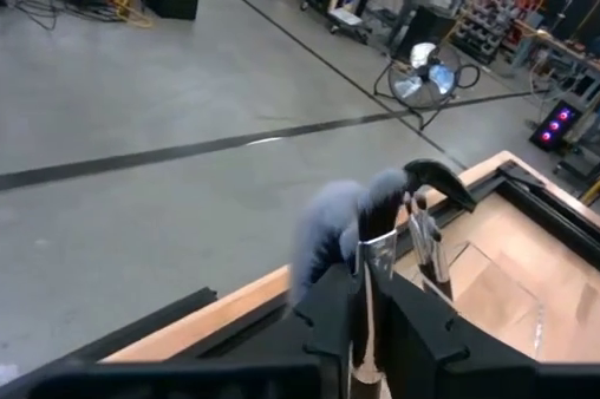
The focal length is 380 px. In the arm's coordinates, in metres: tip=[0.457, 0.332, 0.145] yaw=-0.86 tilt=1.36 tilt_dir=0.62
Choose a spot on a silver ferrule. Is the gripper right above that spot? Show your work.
Silver ferrule: at (378, 253)
Spot straight below the gripper: (368, 282)
Offset right in the image: about -0.002 m
Offset up in the image: about -0.001 m
Image right, in the arm's axes = (cos(yaw), sin(yaw)) = (cos(-0.86), sin(-0.86)) = (0.652, -0.758)
Image up, in the arm's axes = (-sin(yaw), cos(yaw)) = (0.758, 0.652)
Move = offset right * image right + offset up * image up = -0.002 * (0.652, -0.758) + (-0.001) * (0.758, 0.652) = (-0.002, 0.001) m
Target = tip + move = (0.457, 0.332) + (-0.002, 0.001) = (0.455, 0.333) m
Distance to move = sqrt((-0.002)^2 + 0.001^2) = 0.002 m
Lined up (within 0.02 m)? 0.002 < 0.02, so yes
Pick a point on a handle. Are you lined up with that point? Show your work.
Handle: at (363, 380)
Spot straight below the gripper: (368, 282)
Offset right in the image: about 0.004 m
Offset up in the image: about -0.022 m
Image right, in the arm's axes = (cos(yaw), sin(yaw)) = (cos(-0.86), sin(-0.86)) = (0.652, -0.758)
Image up, in the arm's axes = (-sin(yaw), cos(yaw)) = (0.758, 0.652)
Move = offset right * image right + offset up * image up = 0.004 * (0.652, -0.758) + (-0.022) * (0.758, 0.652) = (-0.014, -0.017) m
Target = tip + move = (0.457, 0.332) + (-0.014, -0.017) = (0.443, 0.315) m
Distance to move = sqrt((-0.014)^2 + (-0.017)^2) = 0.022 m
Lined up (within 0.02 m)? 0.022 >= 0.02, so no
